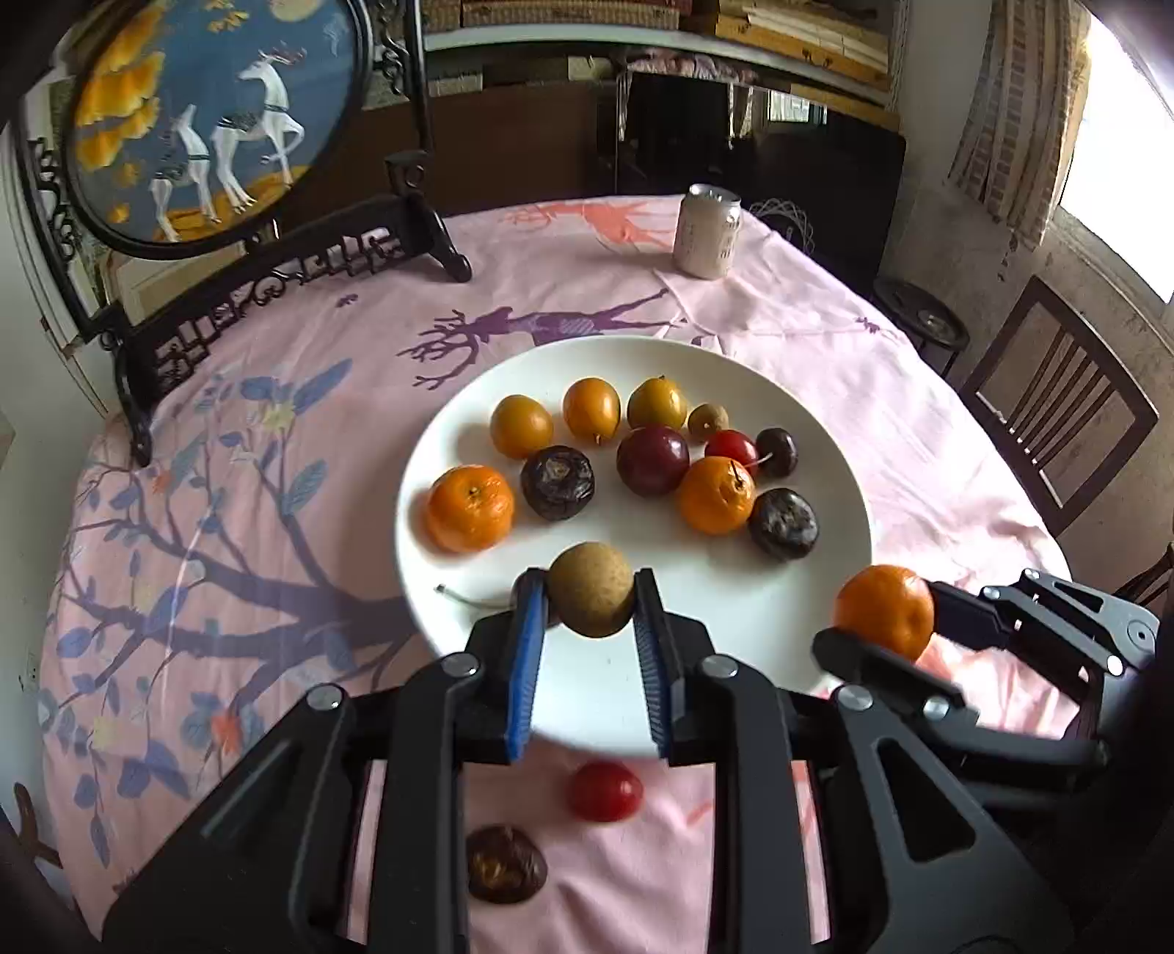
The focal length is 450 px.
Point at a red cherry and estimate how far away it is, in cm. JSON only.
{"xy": [606, 791], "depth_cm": 14.5}
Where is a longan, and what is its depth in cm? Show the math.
Pixel: (592, 599)
Edge pixels: (587, 637), (592, 543)
Apparent size = √((592 − 587)² + (637 − 543)²) = 94 px
Physical size ≈ 2.5 cm
Depth = focal length × physical size / apparent size = 450 × 2.5 / 94 = 12.0 cm
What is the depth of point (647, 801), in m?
0.161
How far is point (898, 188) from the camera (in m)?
1.008
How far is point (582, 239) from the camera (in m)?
0.477
